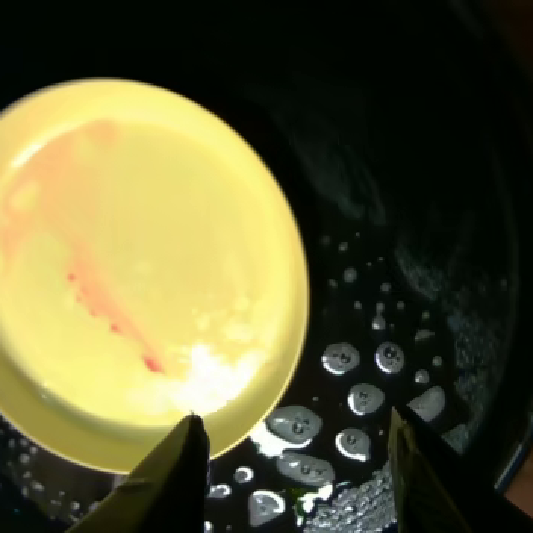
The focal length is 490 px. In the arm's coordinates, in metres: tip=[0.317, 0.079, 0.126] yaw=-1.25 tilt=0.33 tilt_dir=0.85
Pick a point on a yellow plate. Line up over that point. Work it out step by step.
Yellow plate: pixel (123, 285)
Going straight down, the gripper lands at: (336, 306)
Error right in the picture ~ -0.103 m
Error up in the picture ~ 0.006 m
Picture right, in the arm's axes = (cos(yaw), sin(yaw)) = (cos(-1.25), sin(-1.25)) = (0.315, -0.949)
Picture up, in the arm's axes = (-sin(yaw), cos(yaw)) = (0.949, 0.315)
Move = error right * picture right + error up * picture up = -0.103 * (0.315, -0.949) + 0.006 * (0.949, 0.315) = (-0.027, 0.100) m
Goal = tip + move = (0.317, 0.079) + (-0.027, 0.100) = (0.290, 0.179) m
Length of the move = sqrt((-0.027)**2 + 0.100**2) = 0.104 m
Lined up to begin with (within 0.02 m)? 0.104 >= 0.02, so no
